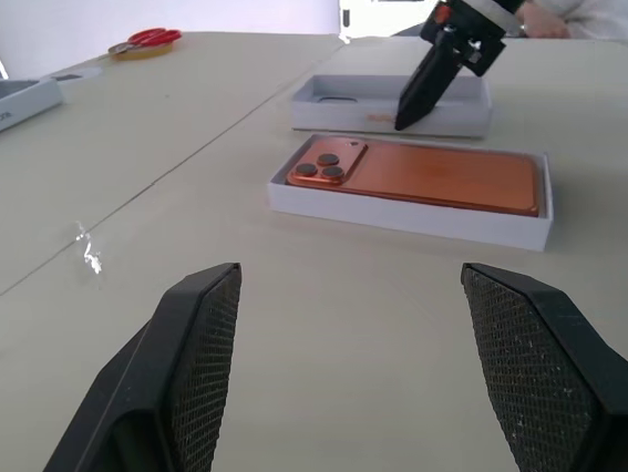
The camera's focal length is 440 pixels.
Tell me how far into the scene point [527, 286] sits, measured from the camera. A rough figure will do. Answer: Maybe 0.08m.
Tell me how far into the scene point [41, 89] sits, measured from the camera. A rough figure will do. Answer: Maybe 0.51m.
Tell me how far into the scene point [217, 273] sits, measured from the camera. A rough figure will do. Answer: Maybe 0.09m.
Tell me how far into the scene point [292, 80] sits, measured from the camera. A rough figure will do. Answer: Maybe 0.55m.
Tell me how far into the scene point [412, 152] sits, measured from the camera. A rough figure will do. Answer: Maybe 0.32m.
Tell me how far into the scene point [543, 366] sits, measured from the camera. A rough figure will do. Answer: Maybe 0.07m.
